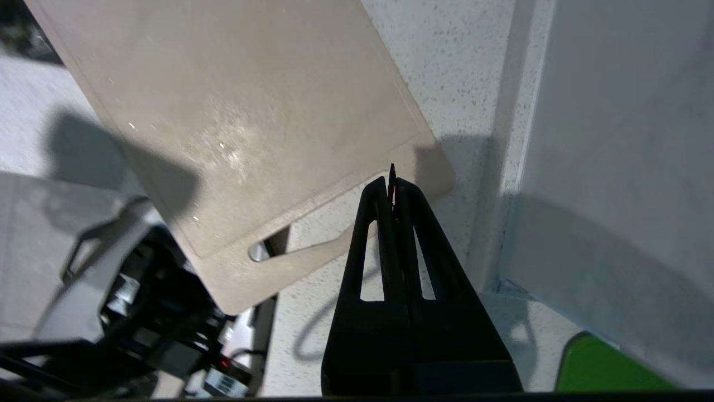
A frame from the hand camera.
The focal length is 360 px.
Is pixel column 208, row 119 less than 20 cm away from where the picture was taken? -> no
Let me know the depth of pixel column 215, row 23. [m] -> 0.305 m
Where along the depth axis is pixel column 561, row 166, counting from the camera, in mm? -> 260 mm
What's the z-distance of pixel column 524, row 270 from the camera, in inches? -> 10.8 in
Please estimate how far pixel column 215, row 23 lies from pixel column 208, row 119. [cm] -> 8.2 cm
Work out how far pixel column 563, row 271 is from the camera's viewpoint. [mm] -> 238 mm
